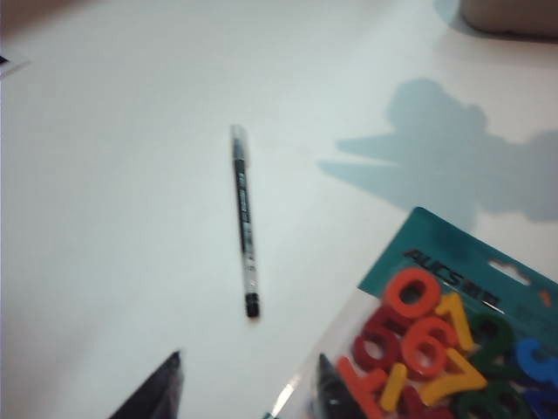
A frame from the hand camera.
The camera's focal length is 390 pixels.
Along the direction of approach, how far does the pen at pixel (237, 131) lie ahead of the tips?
~23.1 cm.
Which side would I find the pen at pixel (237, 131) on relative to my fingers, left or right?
Left.
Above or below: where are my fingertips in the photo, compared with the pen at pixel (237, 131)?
Below.
